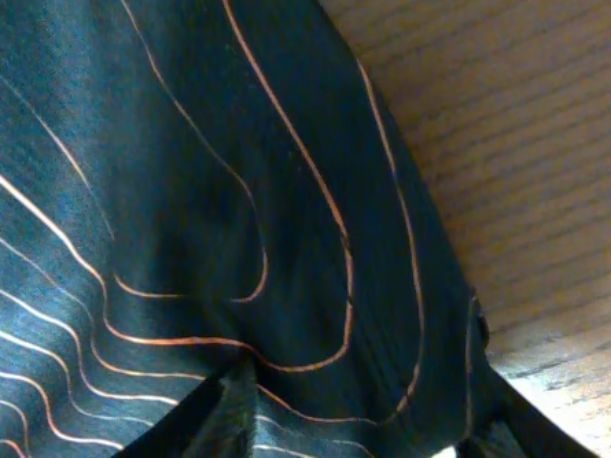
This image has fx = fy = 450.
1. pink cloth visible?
No
